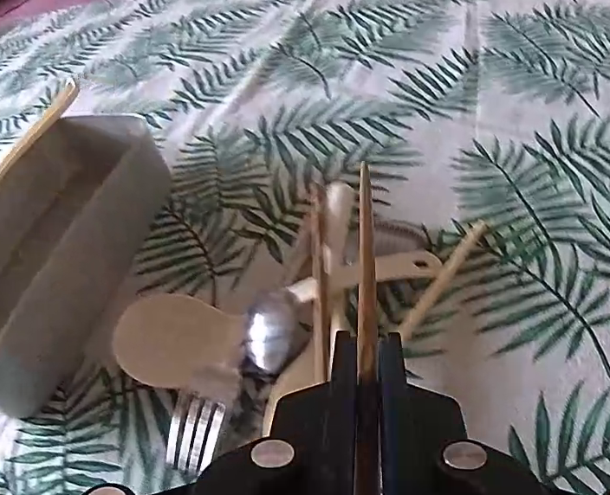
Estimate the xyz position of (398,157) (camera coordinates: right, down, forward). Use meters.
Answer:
(0.060, -0.058, 0.341)

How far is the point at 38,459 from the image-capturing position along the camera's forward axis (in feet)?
0.807

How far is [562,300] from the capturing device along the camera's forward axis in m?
0.244

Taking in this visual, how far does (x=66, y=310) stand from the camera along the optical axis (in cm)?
27.7

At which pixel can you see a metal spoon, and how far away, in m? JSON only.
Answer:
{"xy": [275, 332], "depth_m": 0.252}

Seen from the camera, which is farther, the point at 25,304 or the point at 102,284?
the point at 102,284

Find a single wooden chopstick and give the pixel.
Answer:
(366, 259)

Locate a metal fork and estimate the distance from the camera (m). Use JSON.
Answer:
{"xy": [195, 427], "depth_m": 0.231}

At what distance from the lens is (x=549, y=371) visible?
0.221m

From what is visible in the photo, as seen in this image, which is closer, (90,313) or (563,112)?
(90,313)

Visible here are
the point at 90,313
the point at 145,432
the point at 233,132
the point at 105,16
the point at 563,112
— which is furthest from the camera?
the point at 105,16

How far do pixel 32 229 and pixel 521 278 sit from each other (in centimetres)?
34.1

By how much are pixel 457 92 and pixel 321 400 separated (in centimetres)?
33.3

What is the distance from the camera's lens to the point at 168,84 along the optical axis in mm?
481

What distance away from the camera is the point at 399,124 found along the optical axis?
0.365 meters

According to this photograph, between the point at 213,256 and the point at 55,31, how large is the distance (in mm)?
608

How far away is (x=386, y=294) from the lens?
0.896 ft

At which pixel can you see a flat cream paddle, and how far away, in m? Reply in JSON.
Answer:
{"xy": [171, 337], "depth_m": 0.259}

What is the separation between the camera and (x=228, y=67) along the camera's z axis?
1.569 ft

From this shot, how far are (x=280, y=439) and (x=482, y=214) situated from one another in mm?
236

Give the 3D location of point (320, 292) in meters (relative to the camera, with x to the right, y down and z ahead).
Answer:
(0.007, 0.021, 0.253)
